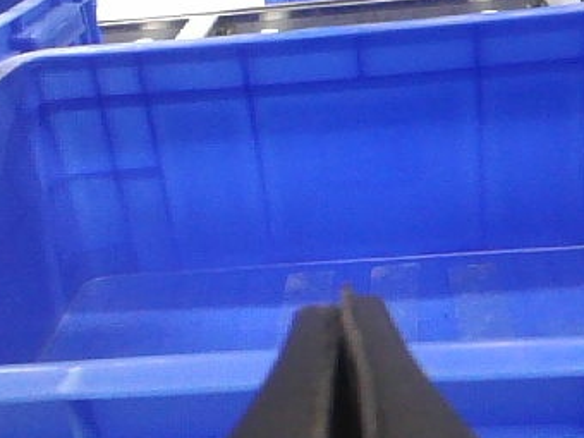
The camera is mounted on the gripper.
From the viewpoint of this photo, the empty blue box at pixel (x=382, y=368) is 9.2 centimeters away.
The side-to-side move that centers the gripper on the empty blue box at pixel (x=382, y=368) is 0.3 centimeters to the right.
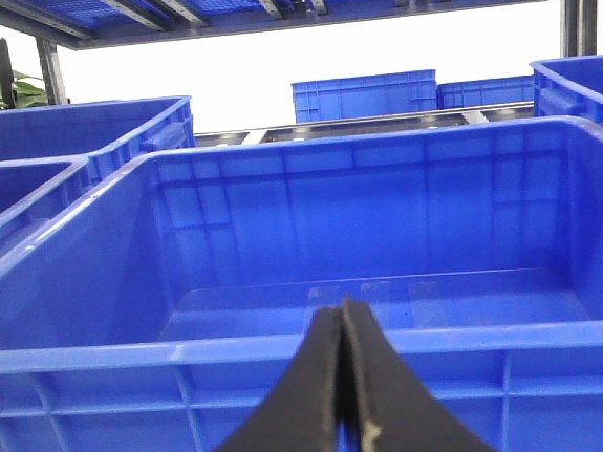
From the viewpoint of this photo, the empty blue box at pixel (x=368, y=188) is 51.6 centimeters away.
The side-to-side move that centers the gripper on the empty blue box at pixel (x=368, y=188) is 3.0 centimeters to the right.
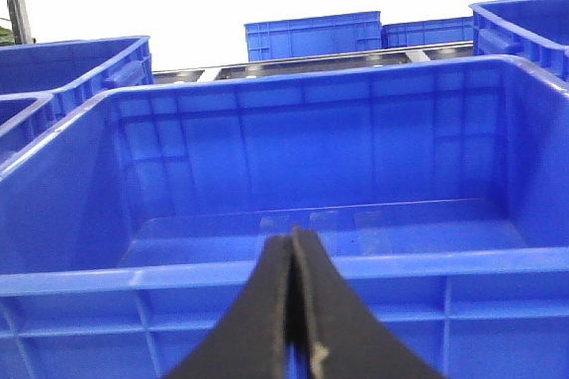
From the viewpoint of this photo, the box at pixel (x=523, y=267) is 20.3 centimeters away.
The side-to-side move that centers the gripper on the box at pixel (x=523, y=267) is 9.6 centimeters to the right.
